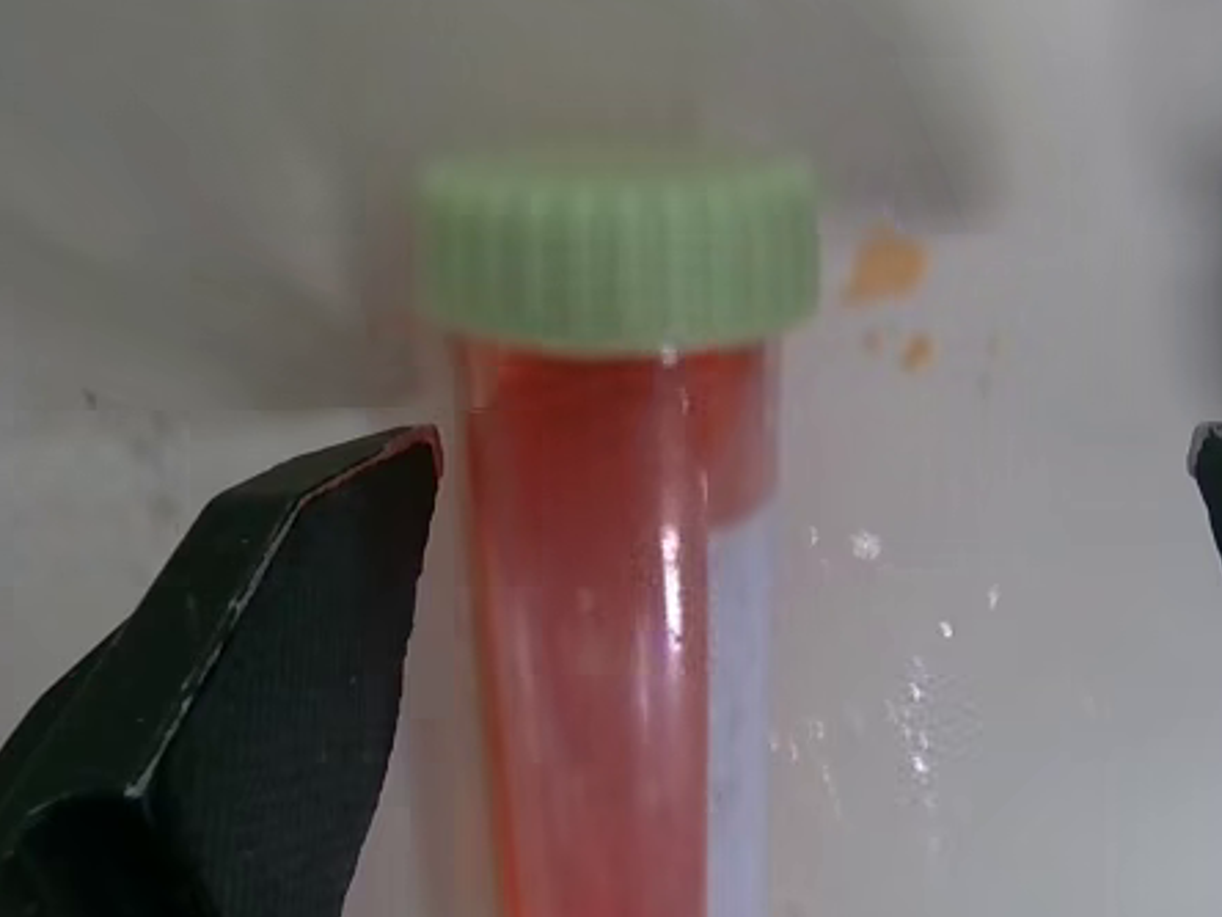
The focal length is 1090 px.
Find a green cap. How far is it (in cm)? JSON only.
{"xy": [568, 254], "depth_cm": 8.4}
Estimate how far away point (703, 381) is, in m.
0.096
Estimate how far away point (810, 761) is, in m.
0.134
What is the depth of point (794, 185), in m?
0.101
